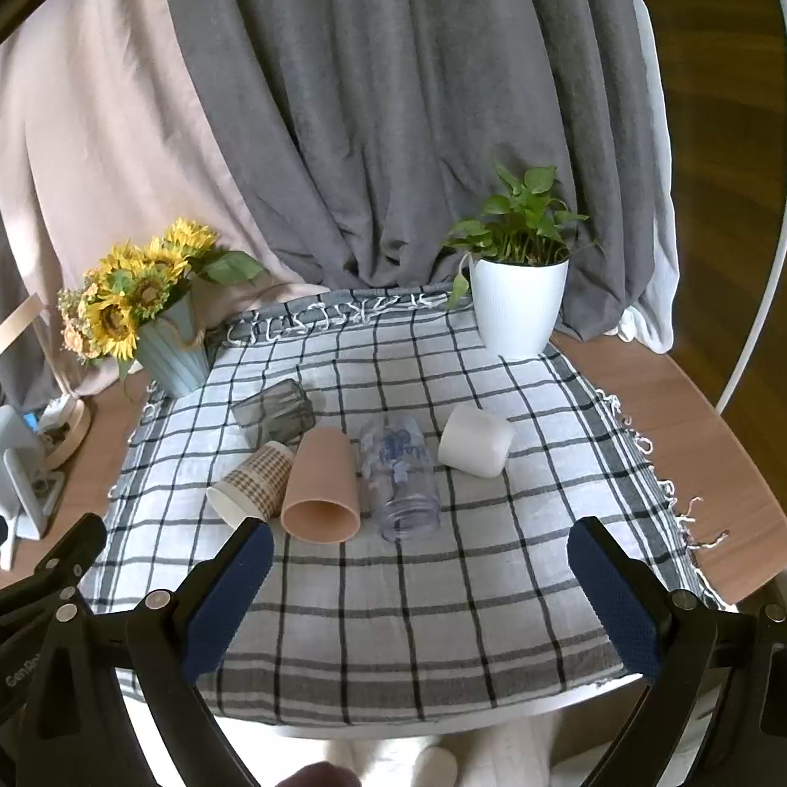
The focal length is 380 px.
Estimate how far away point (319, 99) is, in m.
0.376
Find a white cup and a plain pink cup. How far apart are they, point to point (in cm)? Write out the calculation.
White cup: pixel (476, 439), depth ≈ 36.1 cm
Plain pink cup: pixel (314, 491), depth ≈ 31.4 cm
Gap in the image plane ≈ 15.3 cm
Depth gap = 36.1 - 31.4 = 4.7 cm
Distance = √(gap in the image plane² + depth gap²) = √(15.3² + 4.7²) = 16.0 cm
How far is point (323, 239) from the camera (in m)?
0.546
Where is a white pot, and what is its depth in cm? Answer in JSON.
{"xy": [516, 299], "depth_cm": 46.2}
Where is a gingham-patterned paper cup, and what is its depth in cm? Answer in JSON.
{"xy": [253, 489], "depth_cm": 33.6}
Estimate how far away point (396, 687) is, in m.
0.247
